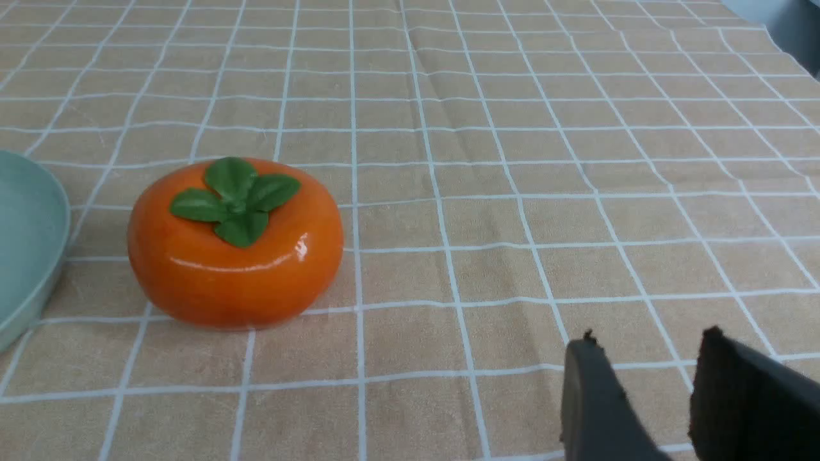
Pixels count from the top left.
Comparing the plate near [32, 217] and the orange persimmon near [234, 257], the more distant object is the plate.
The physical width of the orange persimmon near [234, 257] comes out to 8.7 cm.
